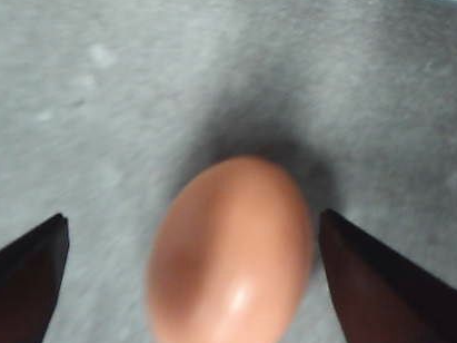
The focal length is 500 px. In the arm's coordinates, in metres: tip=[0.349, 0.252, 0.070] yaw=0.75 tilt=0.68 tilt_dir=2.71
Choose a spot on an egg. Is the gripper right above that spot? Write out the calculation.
Egg: pixel (231, 263)
Going straight down, the gripper lands at: (204, 228)
Gap right in the picture ~ 0.007 m
Gap up in the picture ~ -0.008 m
Picture right, in the arm's axes = (cos(yaw), sin(yaw)) = (cos(0.75), sin(0.75)) = (0.732, 0.682)
Picture up, in the arm's axes = (-sin(yaw), cos(yaw)) = (-0.682, 0.732)
Move = gap right * picture right + gap up * picture up = 0.007 * (0.732, 0.682) + (-0.008) * (-0.682, 0.732) = (0.011, -0.001) m
New position = tip + move = (0.349, 0.252) + (0.011, -0.001) = (0.360, 0.251) m
Distance to move = sqrt(0.011**2 + (-0.001)**2) = 0.011 m
Lined up (within 0.02 m)? 0.011 < 0.02, so yes
